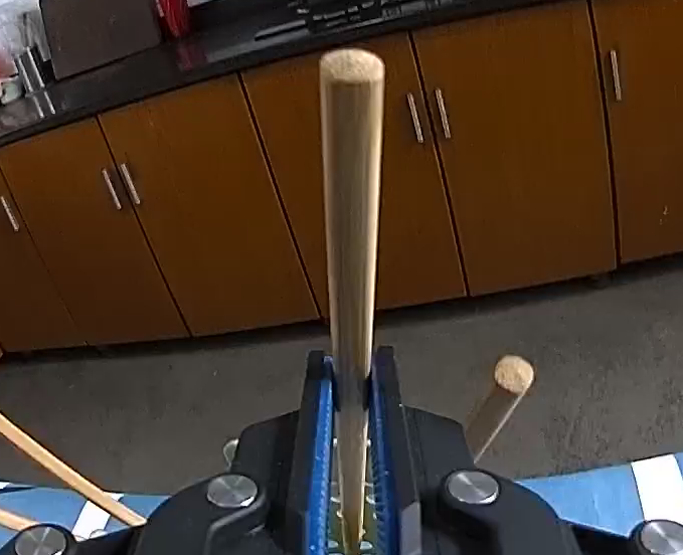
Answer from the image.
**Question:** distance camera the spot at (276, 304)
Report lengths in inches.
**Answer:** About 63.6in.

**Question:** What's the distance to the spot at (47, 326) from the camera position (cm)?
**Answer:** 180.3cm, roughly.

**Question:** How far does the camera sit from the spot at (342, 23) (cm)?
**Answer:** Around 123.4cm.

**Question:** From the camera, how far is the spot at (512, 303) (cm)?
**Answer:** It's 154.2cm away.

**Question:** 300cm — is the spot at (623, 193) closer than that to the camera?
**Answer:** yes

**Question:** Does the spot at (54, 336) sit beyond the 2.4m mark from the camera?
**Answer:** no

